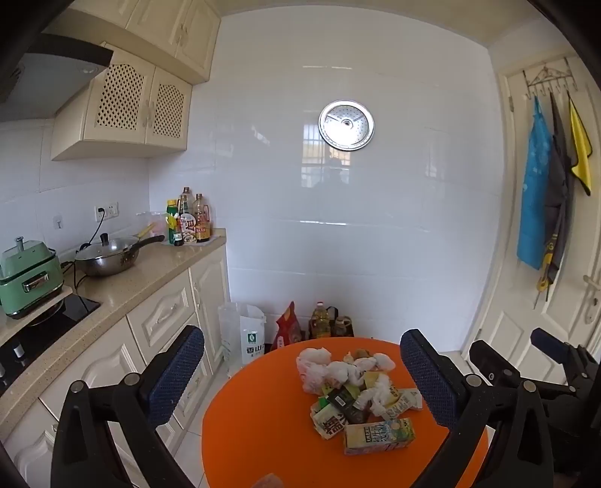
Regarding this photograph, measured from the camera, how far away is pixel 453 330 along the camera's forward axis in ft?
4.330

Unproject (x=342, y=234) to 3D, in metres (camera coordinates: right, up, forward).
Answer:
(0.247, 0.119, 1.271)

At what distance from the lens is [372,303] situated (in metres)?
1.371

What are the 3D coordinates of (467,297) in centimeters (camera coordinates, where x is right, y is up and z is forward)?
(111.9, -27.2, 122.4)

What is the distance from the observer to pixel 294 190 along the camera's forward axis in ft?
4.067

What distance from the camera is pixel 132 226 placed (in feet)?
3.456

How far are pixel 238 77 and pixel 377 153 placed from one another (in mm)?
925

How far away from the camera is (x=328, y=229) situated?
1278 mm

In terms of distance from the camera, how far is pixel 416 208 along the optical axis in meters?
1.135

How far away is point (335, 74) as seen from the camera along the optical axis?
96.4cm

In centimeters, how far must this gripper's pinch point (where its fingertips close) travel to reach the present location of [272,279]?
133.2

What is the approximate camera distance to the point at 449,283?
122.4 cm

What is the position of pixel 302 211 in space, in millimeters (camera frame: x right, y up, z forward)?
(28, 247, 1271)

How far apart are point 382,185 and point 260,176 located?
668 millimetres

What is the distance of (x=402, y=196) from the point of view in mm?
1131

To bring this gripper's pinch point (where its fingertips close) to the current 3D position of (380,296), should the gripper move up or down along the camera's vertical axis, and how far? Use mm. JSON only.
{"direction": "down", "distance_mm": 213}

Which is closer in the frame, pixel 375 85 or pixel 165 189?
pixel 375 85

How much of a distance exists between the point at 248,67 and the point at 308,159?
69.9 centimetres

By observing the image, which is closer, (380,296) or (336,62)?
(336,62)

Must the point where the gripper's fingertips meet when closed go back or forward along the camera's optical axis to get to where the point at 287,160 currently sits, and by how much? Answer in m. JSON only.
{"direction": "forward", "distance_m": 1.059}

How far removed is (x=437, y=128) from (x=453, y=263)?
30.92 inches

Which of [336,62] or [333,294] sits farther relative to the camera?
[333,294]

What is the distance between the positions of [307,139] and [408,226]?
721 millimetres

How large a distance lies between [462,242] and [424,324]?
59.2cm

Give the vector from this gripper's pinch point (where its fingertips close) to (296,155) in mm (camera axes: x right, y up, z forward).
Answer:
(-3, 573, 1040)
